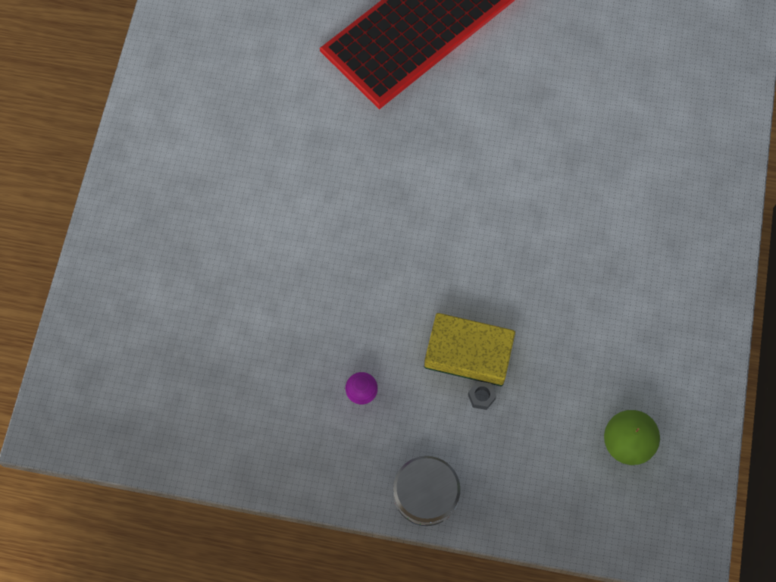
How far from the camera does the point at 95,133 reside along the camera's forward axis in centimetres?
281.8

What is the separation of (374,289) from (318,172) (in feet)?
0.638

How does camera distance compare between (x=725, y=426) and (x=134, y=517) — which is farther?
(x=134, y=517)

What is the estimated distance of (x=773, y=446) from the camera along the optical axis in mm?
2400

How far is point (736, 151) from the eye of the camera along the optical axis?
180.1cm

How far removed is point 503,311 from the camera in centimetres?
171.6

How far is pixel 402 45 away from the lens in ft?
6.043

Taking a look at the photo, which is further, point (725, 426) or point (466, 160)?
point (466, 160)

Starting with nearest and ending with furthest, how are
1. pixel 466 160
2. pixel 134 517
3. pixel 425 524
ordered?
pixel 425 524 < pixel 466 160 < pixel 134 517

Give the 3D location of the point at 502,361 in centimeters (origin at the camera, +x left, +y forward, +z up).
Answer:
(-15.0, 165.5, -9.3)

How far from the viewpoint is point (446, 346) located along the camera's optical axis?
1663 millimetres

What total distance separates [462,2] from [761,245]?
115.1 cm

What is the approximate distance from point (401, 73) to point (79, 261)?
52.8cm

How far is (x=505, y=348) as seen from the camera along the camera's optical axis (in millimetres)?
1662

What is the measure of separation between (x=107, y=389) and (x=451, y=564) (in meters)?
1.034

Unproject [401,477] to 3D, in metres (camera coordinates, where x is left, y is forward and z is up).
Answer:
(-0.017, 1.602, -0.236)

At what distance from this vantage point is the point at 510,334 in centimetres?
166.9
